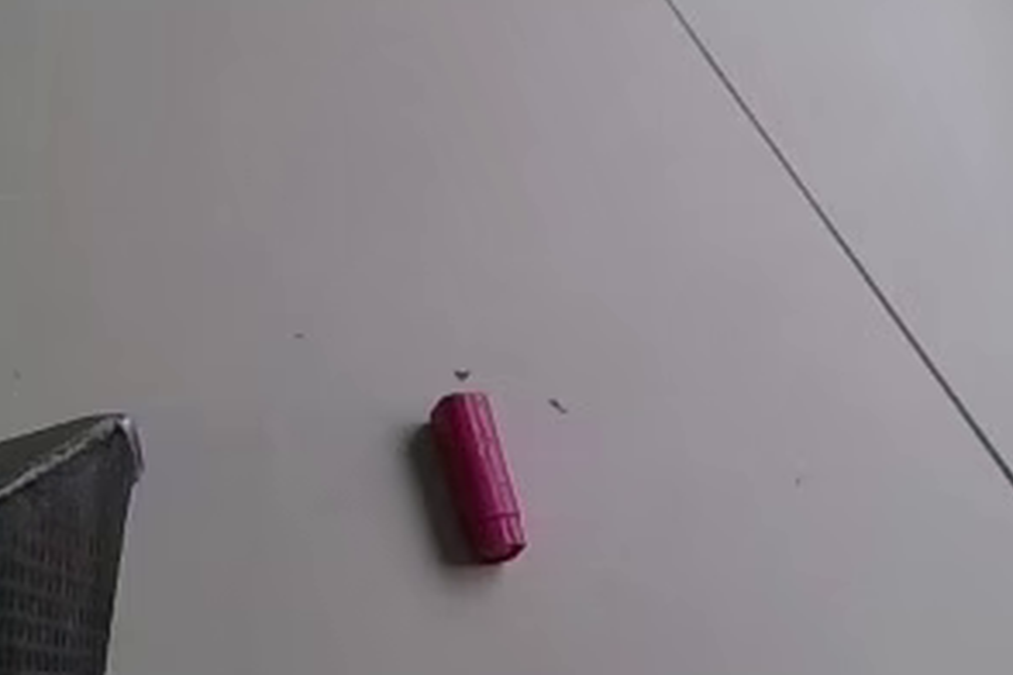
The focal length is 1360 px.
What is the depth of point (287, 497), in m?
0.235
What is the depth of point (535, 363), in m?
0.270
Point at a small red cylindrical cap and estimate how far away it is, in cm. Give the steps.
Position in the image: (466, 432)
Edge pixels: (453, 394), (502, 559)
Span in the image = √((502 − 453)² + (559 − 394)²) = 172 px
Real span ≈ 3.2 cm
Depth = focal length × real span ÷ span in the image = 1360 × 3.2 ÷ 172 = 25.3 cm
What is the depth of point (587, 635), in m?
0.239
